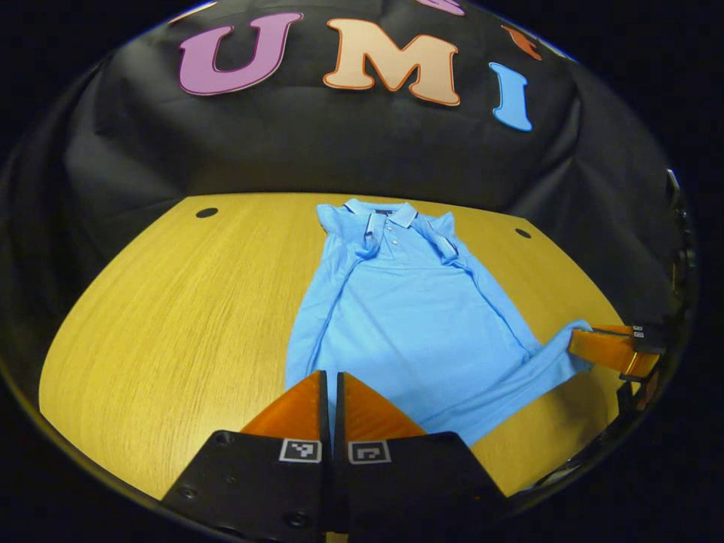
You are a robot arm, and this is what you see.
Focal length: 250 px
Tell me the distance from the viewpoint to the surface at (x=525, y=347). 24.2 cm
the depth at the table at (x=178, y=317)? 22.1 cm
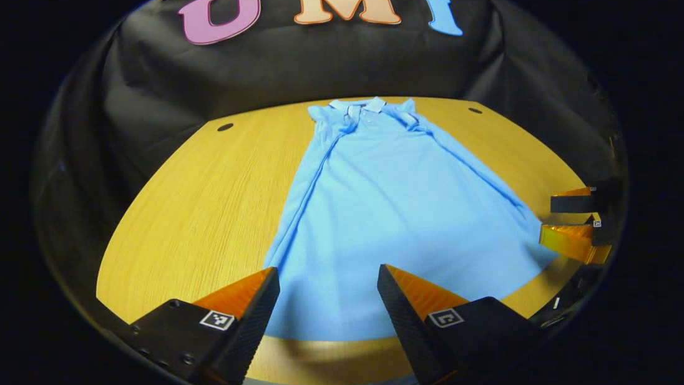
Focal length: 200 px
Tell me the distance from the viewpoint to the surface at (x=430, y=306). 8.2 cm
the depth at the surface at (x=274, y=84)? 51.7 cm
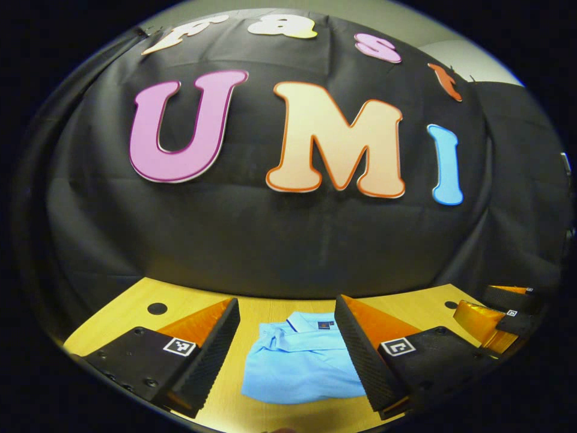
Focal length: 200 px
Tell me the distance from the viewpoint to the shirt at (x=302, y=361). 24.0 cm
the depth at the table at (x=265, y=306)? 42.0 cm
